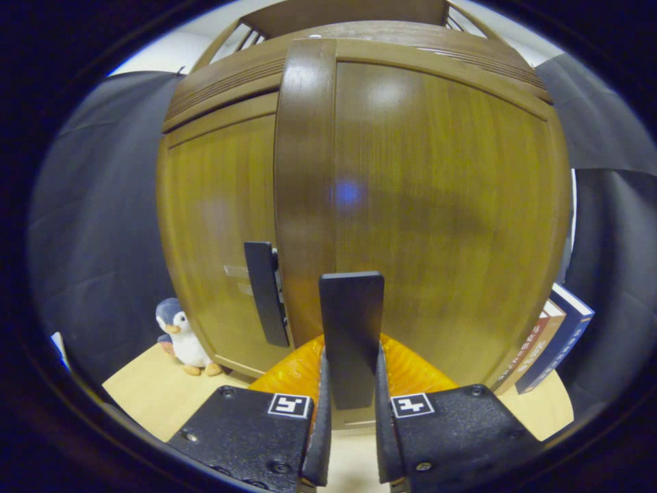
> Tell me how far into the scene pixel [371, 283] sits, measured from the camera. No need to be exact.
10 centimeters
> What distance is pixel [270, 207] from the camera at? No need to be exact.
23 centimeters
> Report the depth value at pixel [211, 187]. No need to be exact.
24 centimeters
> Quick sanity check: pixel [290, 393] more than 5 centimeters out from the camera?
yes
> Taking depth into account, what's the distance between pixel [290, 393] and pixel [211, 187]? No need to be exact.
27 centimeters
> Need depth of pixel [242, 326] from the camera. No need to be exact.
30 centimeters
